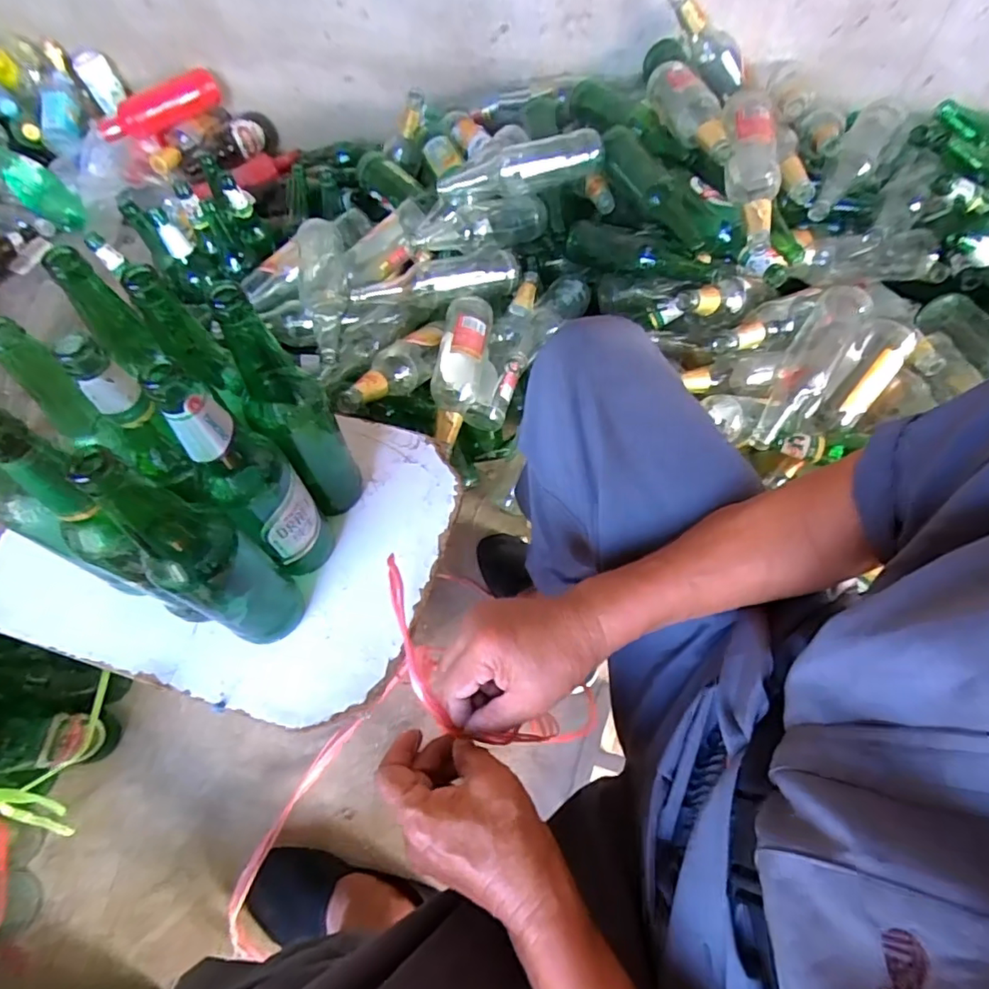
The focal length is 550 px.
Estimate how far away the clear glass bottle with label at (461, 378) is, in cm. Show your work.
Edge pixels: (478, 297), (441, 454)
Physical size ≈ 23.2 cm
Size in the image = √((478 − 441)² + (454 − 297)²) = 161 px
Depth = focal length × physical size / size in the image = 550 × 23.2 / 161 = 79.3 cm
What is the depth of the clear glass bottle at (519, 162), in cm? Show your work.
Edge pixels: (436, 190), (603, 151)
Physical size ≈ 26.7 cm
Size in the image = √((603 − 436)² + (190 − 151)²) = 171 px
Depth = focal length × physical size / size in the image = 550 × 26.7 / 171 = 85.9 cm
